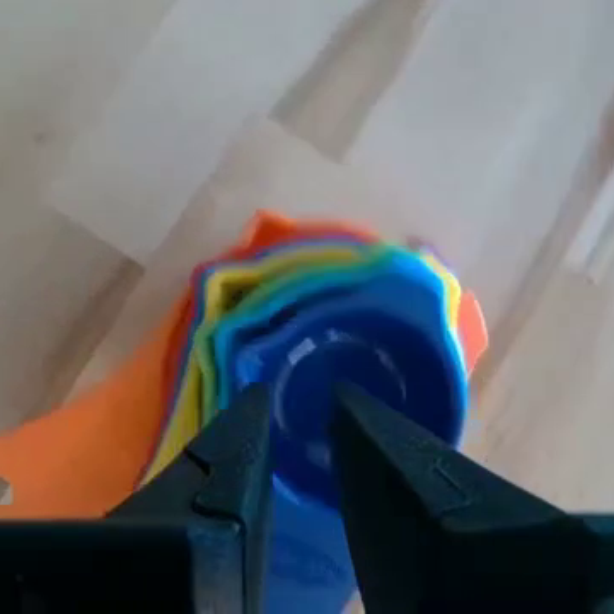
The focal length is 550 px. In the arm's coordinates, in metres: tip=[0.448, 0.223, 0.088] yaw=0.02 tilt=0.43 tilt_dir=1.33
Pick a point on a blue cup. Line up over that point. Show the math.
Blue cup: pixel (336, 369)
Going straight down, the gripper lands at: (286, 391)
Gap right in the image ≈ 0.013 m
Gap up in the image ≈ 0.006 m
Image right, in the arm's axes = (cos(yaw), sin(yaw)) = (cos(0.02), sin(0.02)) = (1.000, 0.020)
Image up, in the arm's axes = (-sin(yaw), cos(yaw)) = (-0.020, 1.000)
Move = gap right × image right + gap up × image up = 0.013 × (1.000, 0.020) + 0.006 × (-0.020, 1.000) = (0.013, 0.006) m
New position = tip + move = (0.448, 0.223) + (0.013, 0.006) = (0.461, 0.229) m
Distance to move = √(0.013² + 0.006²) = 0.014 m
Already lined up (within 0.02 m)? 0.014 < 0.02, so yes
